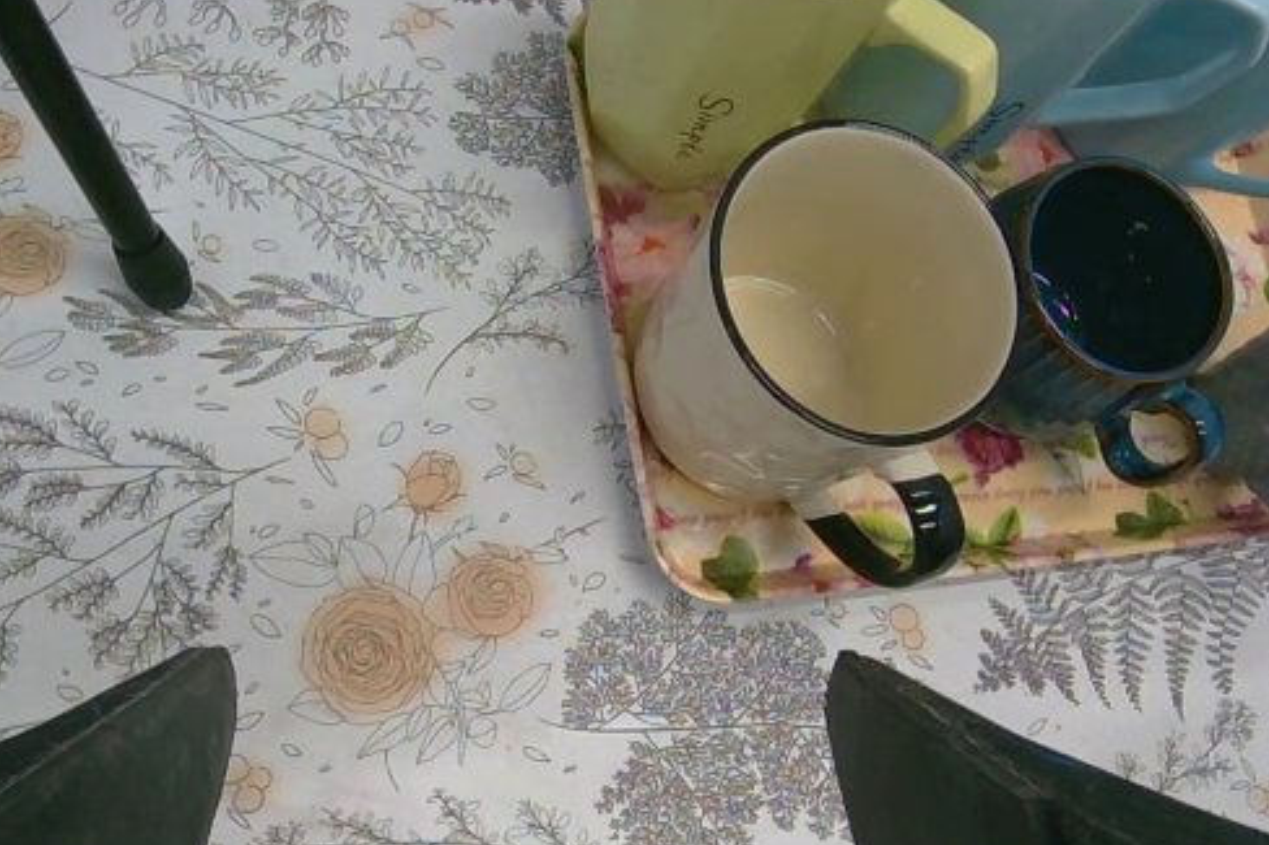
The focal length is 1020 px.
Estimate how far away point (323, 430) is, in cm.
31.6
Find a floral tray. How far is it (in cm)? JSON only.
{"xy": [1044, 505], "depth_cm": 36.2}
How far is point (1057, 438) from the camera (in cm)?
34.7
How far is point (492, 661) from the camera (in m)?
0.31
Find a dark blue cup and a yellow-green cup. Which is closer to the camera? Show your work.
Dark blue cup: at (1119, 261), depth: about 33.1 cm
Yellow-green cup: at (721, 27), depth: about 26.1 cm
Compare the depths: 26.1 < 33.1
Answer: yellow-green cup
